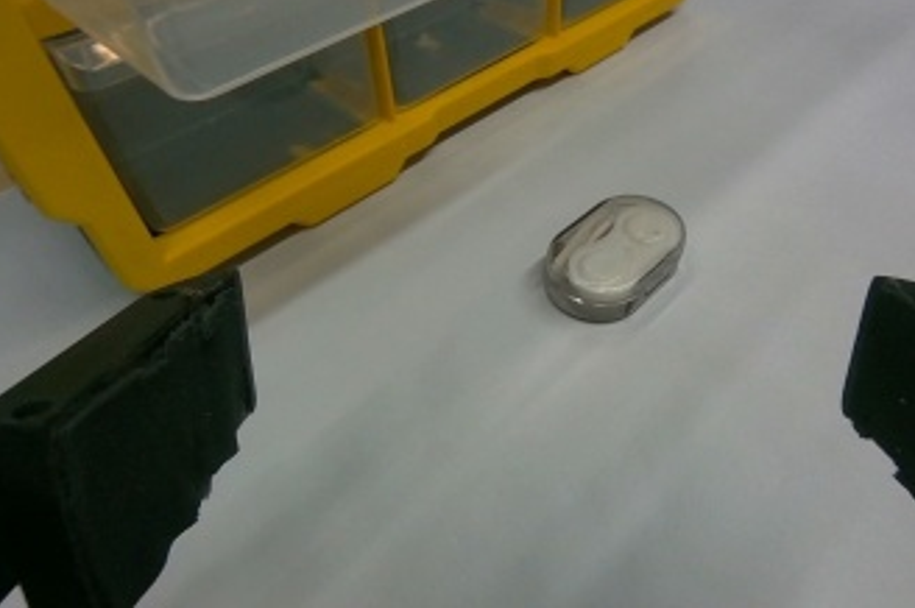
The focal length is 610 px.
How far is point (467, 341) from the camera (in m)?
0.231
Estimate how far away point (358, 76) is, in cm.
27.3
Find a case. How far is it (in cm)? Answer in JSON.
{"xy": [615, 257], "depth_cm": 23.6}
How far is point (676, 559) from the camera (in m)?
0.174
